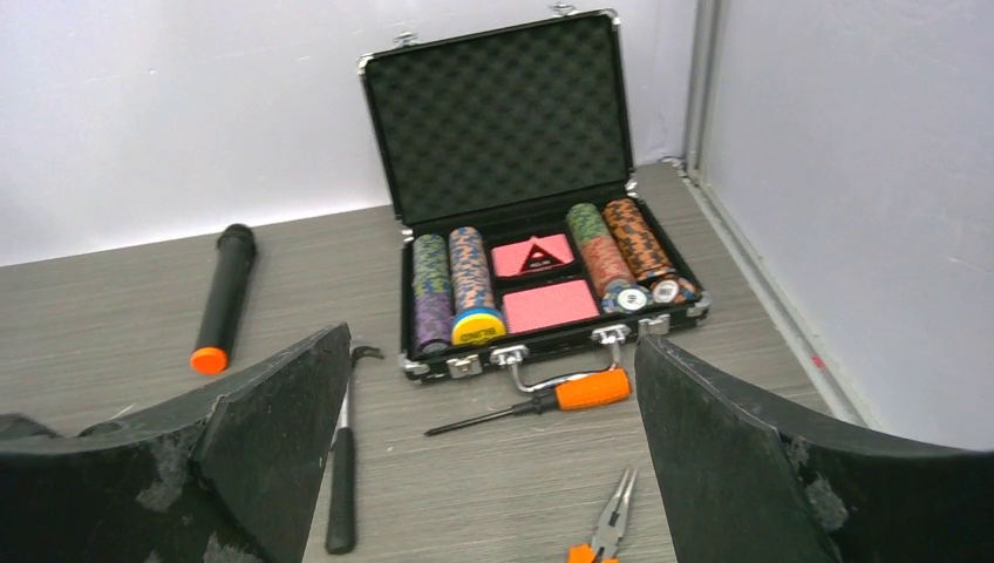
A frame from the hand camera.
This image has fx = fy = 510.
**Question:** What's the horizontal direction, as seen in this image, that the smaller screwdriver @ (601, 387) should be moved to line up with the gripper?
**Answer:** left

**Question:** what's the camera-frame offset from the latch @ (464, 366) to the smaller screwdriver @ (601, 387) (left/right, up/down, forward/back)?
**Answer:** right 12.0 cm, down 1.4 cm and back 3.0 cm

